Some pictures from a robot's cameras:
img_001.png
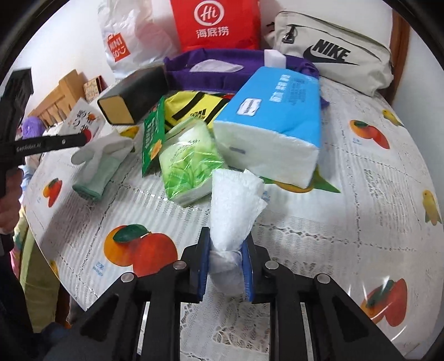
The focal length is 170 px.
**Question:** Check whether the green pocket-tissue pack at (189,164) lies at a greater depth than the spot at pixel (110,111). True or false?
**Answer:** false

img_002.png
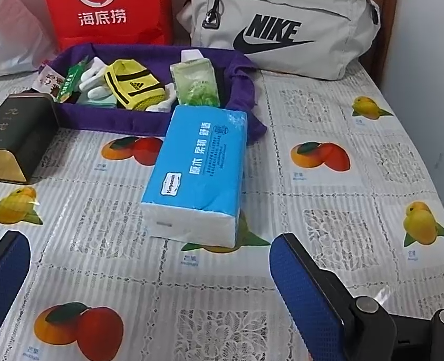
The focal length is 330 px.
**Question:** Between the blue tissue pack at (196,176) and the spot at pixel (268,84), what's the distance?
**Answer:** 29.4 centimeters

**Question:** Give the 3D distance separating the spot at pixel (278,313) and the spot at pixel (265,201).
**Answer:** 13.2 centimeters

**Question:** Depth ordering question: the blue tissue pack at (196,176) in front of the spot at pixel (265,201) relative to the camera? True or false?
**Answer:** true

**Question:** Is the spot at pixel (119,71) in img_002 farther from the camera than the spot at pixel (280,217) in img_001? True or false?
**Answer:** true

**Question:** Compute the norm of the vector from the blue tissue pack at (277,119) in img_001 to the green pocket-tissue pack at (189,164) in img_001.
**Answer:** 8.0 centimeters

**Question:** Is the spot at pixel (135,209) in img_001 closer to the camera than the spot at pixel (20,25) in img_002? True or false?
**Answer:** true

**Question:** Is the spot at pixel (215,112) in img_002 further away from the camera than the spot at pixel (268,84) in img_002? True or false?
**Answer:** false

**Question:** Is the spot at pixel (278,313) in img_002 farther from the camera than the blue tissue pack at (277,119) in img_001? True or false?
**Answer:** true

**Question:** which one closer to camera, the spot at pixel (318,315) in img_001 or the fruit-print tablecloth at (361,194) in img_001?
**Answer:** the spot at pixel (318,315) in img_001

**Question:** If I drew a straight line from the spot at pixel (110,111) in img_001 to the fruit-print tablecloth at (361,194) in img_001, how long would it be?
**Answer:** 37.6 centimeters

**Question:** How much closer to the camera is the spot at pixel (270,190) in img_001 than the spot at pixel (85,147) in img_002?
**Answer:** 25.7 centimeters

